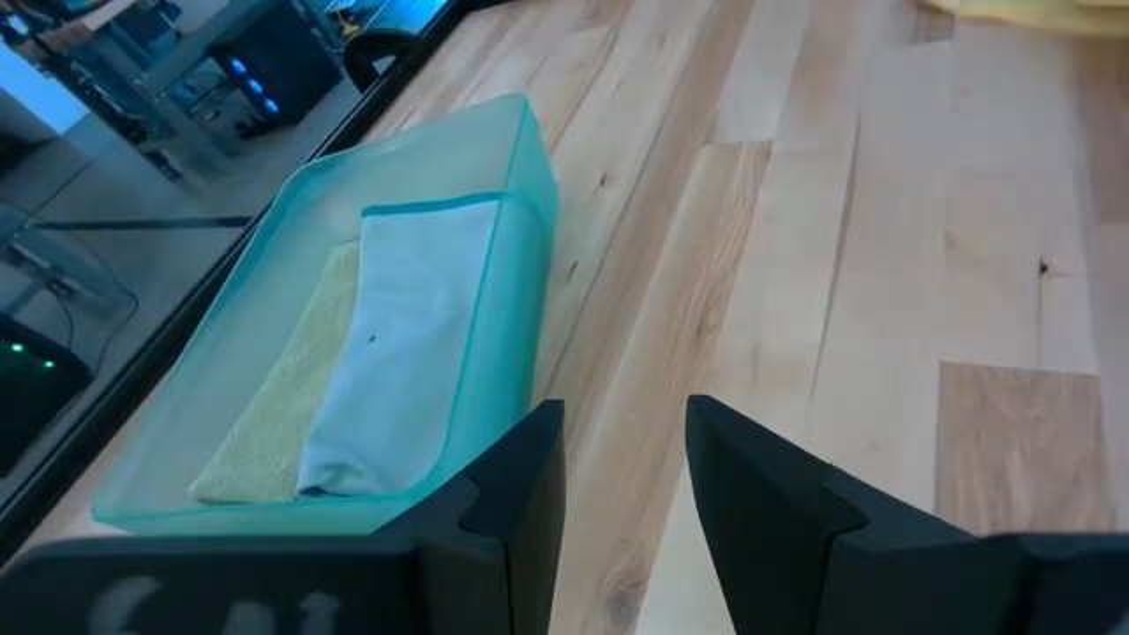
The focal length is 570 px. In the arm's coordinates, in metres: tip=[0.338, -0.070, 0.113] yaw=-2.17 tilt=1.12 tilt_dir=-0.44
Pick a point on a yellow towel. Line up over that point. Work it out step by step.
Yellow towel: at (249, 475)
Where the gripper would land: (716, 609)
Gap right in the image ≈ -0.196 m
Gap up in the image ≈ 0.065 m
Image right, in the arm's axes = (cos(yaw), sin(yaw)) = (cos(-2.17), sin(-2.17)) = (-0.564, -0.826)
Image up, in the arm's axes = (-sin(yaw), cos(yaw)) = (0.826, -0.564)
Move = gap right × image right + gap up × image up = -0.196 × (-0.564, -0.826) + 0.065 × (0.826, -0.564) = (0.164, 0.125) m
Goal = tip + move = (0.338, -0.070) + (0.164, 0.125) = (0.502, 0.055) m
Distance to move = √(0.164² + 0.125²) = 0.206 m
Lined up before moving (within 0.02 m)? 0.206 ≥ 0.02, so no
